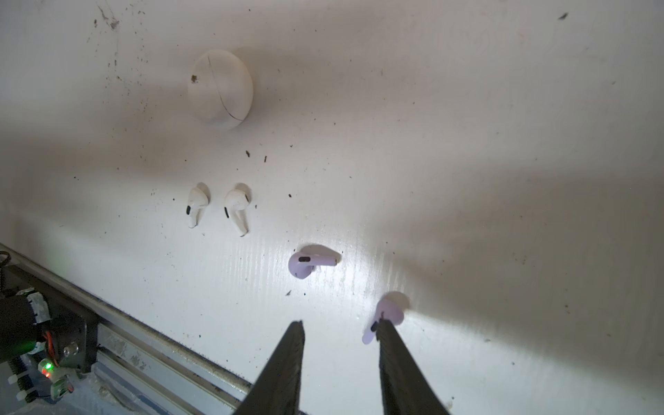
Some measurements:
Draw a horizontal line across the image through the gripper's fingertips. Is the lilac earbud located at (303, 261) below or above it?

Above

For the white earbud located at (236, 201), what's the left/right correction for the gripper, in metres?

0.072 metres to the left

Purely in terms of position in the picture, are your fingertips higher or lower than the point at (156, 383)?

Higher

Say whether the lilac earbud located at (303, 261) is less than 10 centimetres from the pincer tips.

Yep

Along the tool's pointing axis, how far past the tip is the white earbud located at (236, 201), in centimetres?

~8.7 centimetres

